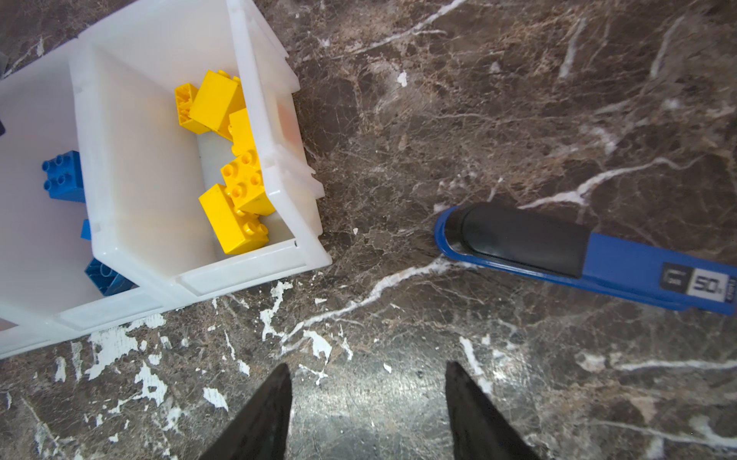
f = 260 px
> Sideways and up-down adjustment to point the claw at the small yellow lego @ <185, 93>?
left 152 millimetres, up 86 millimetres
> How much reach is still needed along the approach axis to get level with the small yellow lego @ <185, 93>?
approximately 187 millimetres
